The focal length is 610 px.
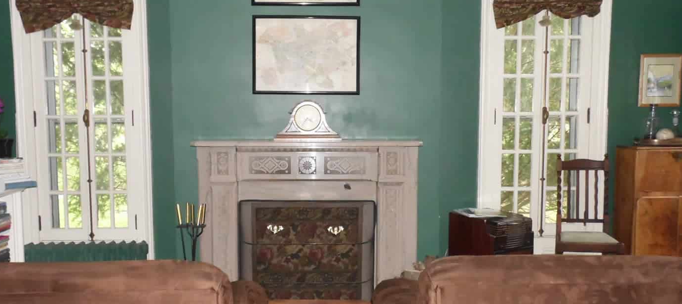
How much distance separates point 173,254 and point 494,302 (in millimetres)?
3381

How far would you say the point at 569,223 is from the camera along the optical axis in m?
4.87

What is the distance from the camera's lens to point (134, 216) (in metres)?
4.63

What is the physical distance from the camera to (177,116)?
4.66 m

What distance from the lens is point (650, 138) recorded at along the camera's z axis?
4.60 m

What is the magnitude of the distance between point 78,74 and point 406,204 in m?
2.63

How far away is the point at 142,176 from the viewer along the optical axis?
458 centimetres

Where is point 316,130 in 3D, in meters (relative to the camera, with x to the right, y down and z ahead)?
(-0.18, -0.16, 4.50)

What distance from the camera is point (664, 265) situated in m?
1.91

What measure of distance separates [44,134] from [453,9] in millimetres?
3240

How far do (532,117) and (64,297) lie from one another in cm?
391

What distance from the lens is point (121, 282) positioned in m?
1.72

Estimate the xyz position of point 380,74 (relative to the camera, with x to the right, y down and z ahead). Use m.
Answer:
(0.30, -0.59, 4.73)

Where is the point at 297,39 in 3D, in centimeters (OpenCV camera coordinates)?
(-33, -85, 465)

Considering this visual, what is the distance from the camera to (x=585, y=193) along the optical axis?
4545 mm

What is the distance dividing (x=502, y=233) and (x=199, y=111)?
2.40 m

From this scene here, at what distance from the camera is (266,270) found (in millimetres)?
4343

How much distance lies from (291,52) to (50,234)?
2347mm
